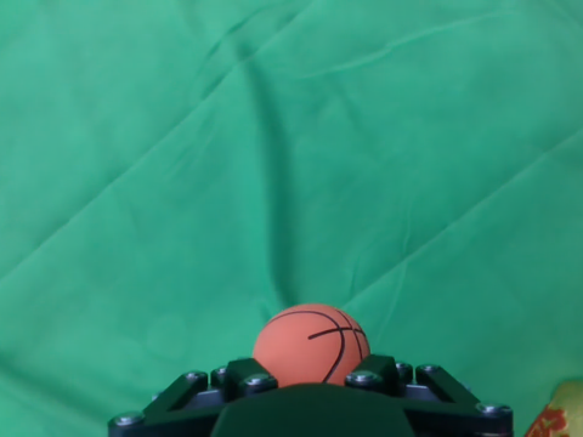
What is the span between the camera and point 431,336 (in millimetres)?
383

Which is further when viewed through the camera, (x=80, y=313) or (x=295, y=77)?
(x=80, y=313)

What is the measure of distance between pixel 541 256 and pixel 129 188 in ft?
0.975

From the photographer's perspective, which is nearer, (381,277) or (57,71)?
(381,277)

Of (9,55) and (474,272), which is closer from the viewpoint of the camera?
(474,272)

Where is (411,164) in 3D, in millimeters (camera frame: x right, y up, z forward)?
(84, 38, 379)

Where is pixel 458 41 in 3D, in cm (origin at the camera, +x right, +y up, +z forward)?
(11.4, 12.1, 36.9)

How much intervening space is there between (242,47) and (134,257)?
17.3cm

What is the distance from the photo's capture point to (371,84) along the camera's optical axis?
1.247ft

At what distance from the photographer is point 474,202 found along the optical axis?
374mm

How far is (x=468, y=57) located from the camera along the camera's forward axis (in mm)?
368

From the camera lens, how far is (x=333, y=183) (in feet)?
1.274

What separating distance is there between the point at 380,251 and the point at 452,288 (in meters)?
0.056

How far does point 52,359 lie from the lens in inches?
16.88

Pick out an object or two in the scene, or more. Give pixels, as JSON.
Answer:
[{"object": "ball", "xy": [310, 344]}]

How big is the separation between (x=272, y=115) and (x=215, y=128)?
0.043 meters

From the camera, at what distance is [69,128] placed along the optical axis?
0.416m

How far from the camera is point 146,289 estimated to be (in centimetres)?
41.4
